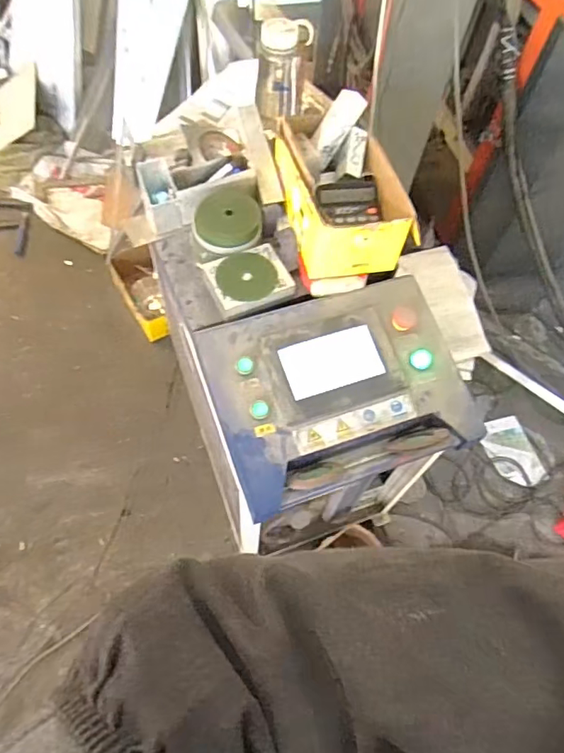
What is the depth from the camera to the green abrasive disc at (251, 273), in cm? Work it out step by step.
Edge pixels: (215, 277), (278, 277)
Physical size parallel to the image plane ≈ 10.5 cm
Size in the image = 278 - 215 = 63 px
Focal length ≈ 530 px
Distance from the camera = focal length × physical size / size in the image = 530 × 10.5 / 63 = 88.3 cm
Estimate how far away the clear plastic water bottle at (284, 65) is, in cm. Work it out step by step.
Edge pixels: (281, 17), (271, 126)
Physical size parallel to the image plane ≈ 20.0 cm
Size in the image = √((281 - 271)² + (126 - 17)²) = 109 px
Distance from the camera = focal length × physical size / size in the image = 530 × 20.0 / 109 = 97.2 cm
